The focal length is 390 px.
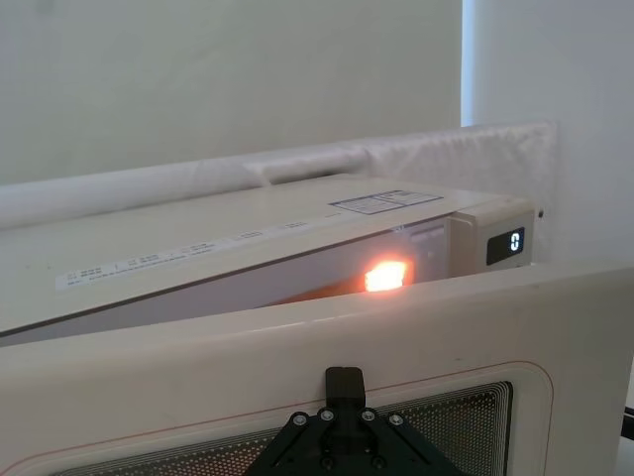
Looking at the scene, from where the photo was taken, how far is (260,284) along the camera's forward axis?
0.755ft

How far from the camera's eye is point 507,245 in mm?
330

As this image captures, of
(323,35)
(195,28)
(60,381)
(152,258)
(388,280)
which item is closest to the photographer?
(60,381)

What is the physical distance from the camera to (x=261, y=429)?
16.6 centimetres

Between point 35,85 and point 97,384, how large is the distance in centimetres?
45.8

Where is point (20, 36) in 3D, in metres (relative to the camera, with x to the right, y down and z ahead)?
(-0.341, -0.230, 0.444)

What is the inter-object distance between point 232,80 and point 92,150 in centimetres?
22.1

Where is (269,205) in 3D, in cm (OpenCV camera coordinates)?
(-5.0, -3.3, 39.5)

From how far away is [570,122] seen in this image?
82.9 cm

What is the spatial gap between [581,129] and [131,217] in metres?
0.878

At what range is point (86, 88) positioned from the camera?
1.599 ft

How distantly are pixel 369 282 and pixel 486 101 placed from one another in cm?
80.2

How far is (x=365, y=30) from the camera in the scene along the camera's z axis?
71.3 cm

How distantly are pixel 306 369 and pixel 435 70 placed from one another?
2.721 ft

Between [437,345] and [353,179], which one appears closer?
[437,345]

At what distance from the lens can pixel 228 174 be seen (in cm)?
49.4

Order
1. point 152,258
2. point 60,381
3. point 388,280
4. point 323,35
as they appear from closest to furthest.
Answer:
point 60,381
point 152,258
point 388,280
point 323,35

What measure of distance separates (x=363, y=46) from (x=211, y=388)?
0.703 m

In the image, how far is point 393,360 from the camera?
0.560 feet

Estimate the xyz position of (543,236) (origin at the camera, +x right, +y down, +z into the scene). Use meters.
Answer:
(0.517, -0.004, 0.904)

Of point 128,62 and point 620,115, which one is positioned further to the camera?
point 620,115

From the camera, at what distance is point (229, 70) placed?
0.585 m
